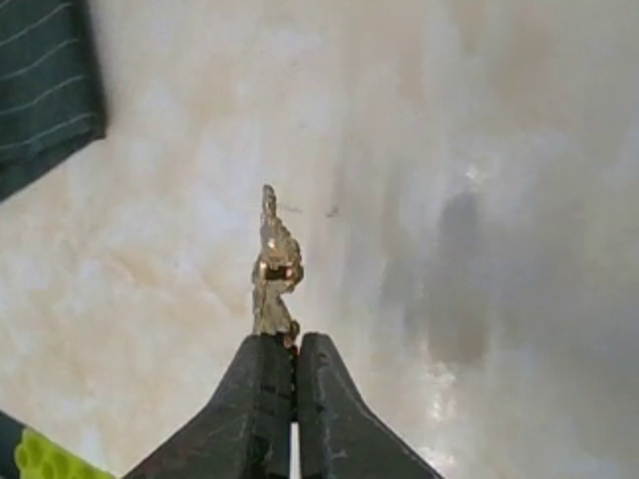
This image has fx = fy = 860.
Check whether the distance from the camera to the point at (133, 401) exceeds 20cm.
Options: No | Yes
Yes
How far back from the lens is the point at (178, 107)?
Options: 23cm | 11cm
23cm
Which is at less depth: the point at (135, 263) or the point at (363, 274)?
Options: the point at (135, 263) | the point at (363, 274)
the point at (363, 274)
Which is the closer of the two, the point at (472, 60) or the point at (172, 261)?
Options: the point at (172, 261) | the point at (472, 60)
the point at (472, 60)
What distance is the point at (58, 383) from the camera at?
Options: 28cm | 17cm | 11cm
28cm
